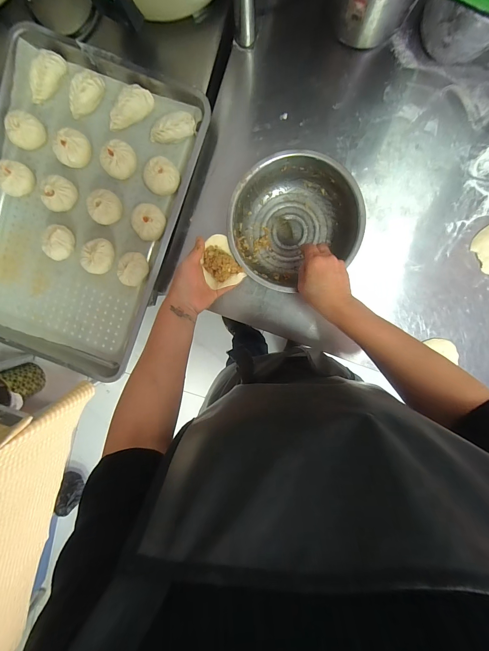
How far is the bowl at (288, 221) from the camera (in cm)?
53.6
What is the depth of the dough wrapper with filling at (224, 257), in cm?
50.4
